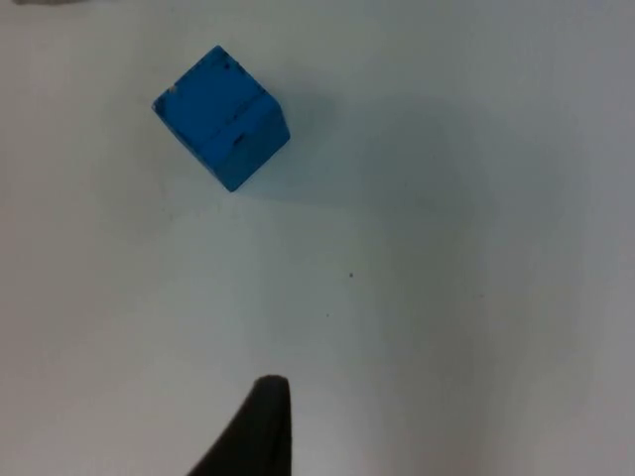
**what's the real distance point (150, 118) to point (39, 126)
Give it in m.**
0.068

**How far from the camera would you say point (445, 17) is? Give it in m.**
0.370

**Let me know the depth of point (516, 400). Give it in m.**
0.324

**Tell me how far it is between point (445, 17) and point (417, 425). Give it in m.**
0.242

